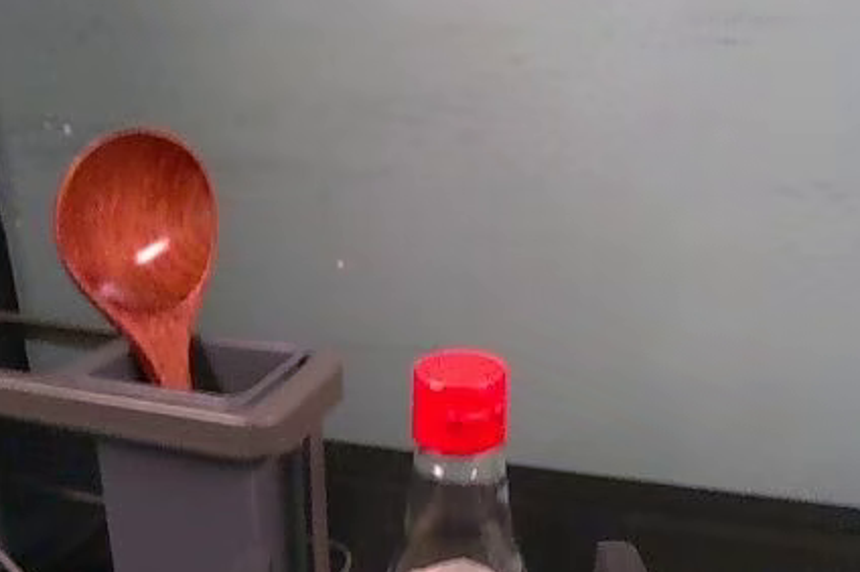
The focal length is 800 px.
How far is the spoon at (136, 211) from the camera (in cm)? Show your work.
Physical size ~ 6.9 cm
Edges: (118, 327), (150, 131)
Size in the image = sqrt((150 - 118)**2 + (327 - 131)**2) = 199 px
Distance from the camera = focal length * physical size / size in the image = 800 * 6.9 / 199 = 27.7 cm
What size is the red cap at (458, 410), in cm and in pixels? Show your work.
Physical size ~ 3.3 cm
Edges: (457, 455), (461, 350)
Size in the image = sqrt((461 - 457)**2 + (455 - 350)**2) = 105 px
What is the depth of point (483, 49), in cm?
74.6
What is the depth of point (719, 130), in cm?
70.9
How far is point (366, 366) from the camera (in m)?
0.874
